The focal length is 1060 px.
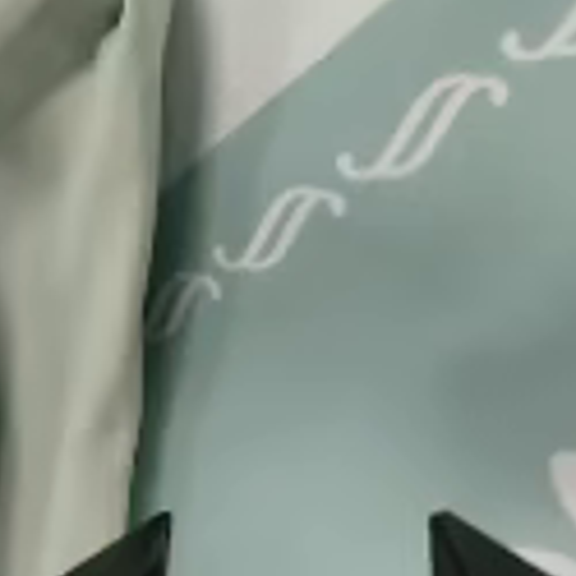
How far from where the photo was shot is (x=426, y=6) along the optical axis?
0.174 m

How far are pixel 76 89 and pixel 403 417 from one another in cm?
9.5

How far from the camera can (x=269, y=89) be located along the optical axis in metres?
0.196

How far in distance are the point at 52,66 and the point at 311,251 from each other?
0.225 feet

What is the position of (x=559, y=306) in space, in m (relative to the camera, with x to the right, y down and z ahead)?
(0.044, 0.003, 0.172)

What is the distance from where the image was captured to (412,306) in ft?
0.619

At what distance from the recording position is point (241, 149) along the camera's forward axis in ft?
0.668

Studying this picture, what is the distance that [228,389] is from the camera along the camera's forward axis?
0.729 feet

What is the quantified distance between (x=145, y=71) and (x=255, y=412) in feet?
0.237

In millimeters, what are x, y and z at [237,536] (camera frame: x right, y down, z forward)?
(-11, 56, 235)

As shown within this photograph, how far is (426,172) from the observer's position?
7.12 inches

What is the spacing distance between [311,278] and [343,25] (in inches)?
1.85

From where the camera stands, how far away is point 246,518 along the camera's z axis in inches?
9.08

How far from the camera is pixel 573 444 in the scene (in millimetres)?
176

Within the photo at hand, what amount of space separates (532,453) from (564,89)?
0.203 feet

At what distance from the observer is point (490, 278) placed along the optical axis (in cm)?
17.8

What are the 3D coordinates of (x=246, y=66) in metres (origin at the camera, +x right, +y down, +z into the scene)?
(-0.008, -0.041, 0.198)

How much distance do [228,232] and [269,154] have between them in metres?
0.020
